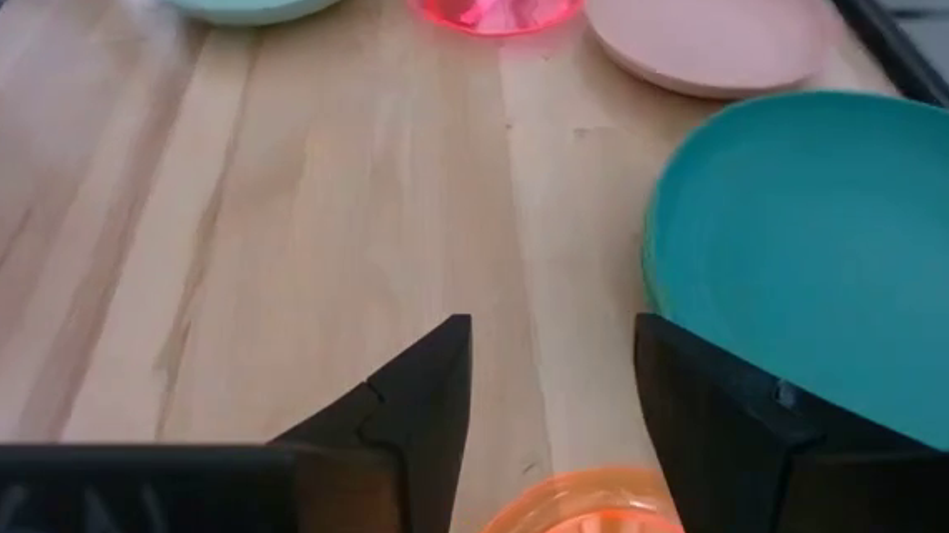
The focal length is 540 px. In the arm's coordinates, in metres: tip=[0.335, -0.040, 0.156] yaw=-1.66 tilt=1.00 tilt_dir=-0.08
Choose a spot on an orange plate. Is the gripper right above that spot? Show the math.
Orange plate: pixel (589, 503)
Spot straight below the gripper: (526, 500)
Gap right in the picture ≈ 0.028 m
Gap up in the picture ≈ -0.001 m
Picture right, in the arm's axes = (cos(yaw), sin(yaw)) = (cos(-1.66), sin(-1.66)) = (-0.089, -0.996)
Picture up, in the arm's axes = (-sin(yaw), cos(yaw)) = (0.996, -0.089)
Move = gap right * picture right + gap up * picture up = 0.028 * (-0.089, -0.996) + (-0.001) * (0.996, -0.089) = (-0.003, -0.028) m
Goal = tip + move = (0.335, -0.040) + (-0.003, -0.028) = (0.332, -0.068) m
Distance to move = sqrt((-0.003)^2 + (-0.028)^2) = 0.028 m
Lined up (within 0.02 m)? 0.028 >= 0.02, so no
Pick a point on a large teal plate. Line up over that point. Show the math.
Large teal plate: pixel (845, 256)
Spot straight below the gripper: (526, 500)
Gap right in the picture ≈ 0.180 m
Gap up in the picture ≈ 0.123 m
Picture right, in the arm's axes = (cos(yaw), sin(yaw)) = (cos(-1.66), sin(-1.66)) = (-0.089, -0.996)
Picture up, in the arm's axes = (-sin(yaw), cos(yaw)) = (0.996, -0.089)
Move = gap right * picture right + gap up * picture up = 0.180 * (-0.089, -0.996) + 0.123 * (0.996, -0.089) = (0.106, -0.190) m
Goal = tip + move = (0.335, -0.040) + (0.106, -0.190) = (0.441, -0.230) m
Distance to move = sqrt(0.106^2 + (-0.190)^2) = 0.218 m
Lined up before moving (within 0.02 m)? 0.218 >= 0.02, so no
